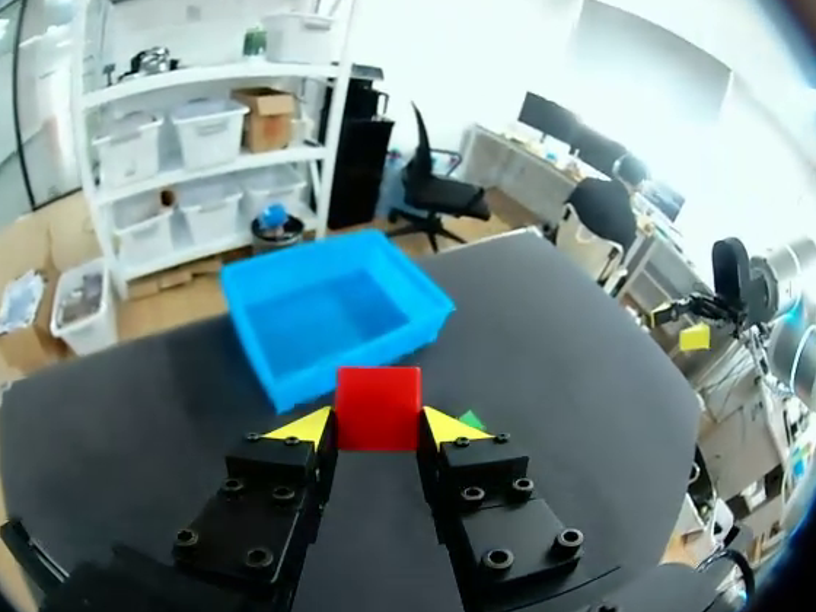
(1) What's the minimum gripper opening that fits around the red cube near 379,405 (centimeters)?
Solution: 3.3 centimeters
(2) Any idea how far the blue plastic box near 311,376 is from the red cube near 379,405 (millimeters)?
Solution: It's about 167 millimeters.
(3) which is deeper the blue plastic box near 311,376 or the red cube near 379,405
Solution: The blue plastic box is further away.
